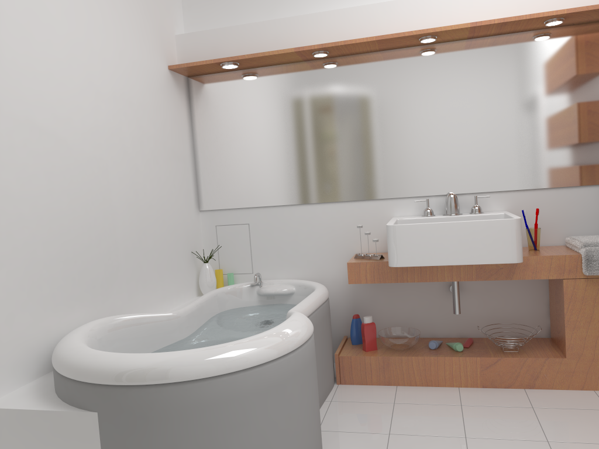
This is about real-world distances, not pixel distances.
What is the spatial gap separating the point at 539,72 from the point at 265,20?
1.66 m

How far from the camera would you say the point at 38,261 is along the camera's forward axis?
80.6 inches

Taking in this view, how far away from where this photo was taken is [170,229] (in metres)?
3.09

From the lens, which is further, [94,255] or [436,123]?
[436,123]

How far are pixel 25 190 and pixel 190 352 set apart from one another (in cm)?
95

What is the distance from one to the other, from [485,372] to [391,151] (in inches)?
53.8

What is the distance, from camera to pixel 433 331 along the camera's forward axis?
3.19 meters

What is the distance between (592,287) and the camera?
2.62 metres

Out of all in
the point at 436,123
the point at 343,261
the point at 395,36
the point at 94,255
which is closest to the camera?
the point at 94,255

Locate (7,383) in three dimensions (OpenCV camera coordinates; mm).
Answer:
(-1052, 574, 1868)

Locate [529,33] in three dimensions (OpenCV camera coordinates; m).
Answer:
(1.29, -1.07, 2.91)

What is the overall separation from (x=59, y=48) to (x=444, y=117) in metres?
2.06

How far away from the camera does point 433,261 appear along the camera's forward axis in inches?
103

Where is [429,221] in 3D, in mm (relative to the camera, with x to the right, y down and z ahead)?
(753, -19, 3003)

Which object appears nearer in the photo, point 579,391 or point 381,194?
point 579,391

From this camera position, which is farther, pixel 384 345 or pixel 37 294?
pixel 384 345

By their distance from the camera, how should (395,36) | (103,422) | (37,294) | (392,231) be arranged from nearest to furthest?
(103,422) < (37,294) < (392,231) < (395,36)

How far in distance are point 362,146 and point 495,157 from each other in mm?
771

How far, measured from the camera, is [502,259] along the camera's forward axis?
2.54 meters

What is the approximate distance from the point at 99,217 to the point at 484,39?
7.56 feet

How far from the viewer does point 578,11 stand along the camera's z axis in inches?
103

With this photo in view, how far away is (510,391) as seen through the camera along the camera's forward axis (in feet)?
8.93

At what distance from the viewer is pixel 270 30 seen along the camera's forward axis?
3.13 m
